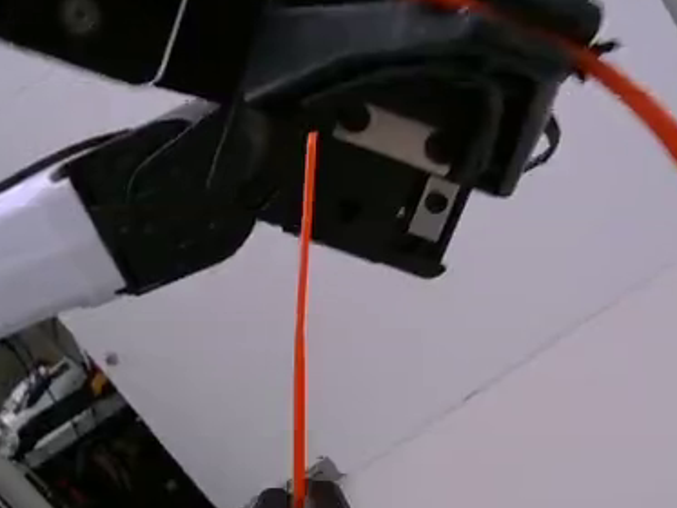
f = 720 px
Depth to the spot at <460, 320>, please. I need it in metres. 0.864 metres
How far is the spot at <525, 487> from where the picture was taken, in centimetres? 68.6 centimetres
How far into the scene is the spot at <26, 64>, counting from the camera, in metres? 0.767 metres
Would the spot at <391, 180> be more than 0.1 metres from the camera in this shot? yes
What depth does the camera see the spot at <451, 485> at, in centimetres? 75.7 centimetres
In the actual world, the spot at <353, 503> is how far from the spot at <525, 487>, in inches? 9.1 inches
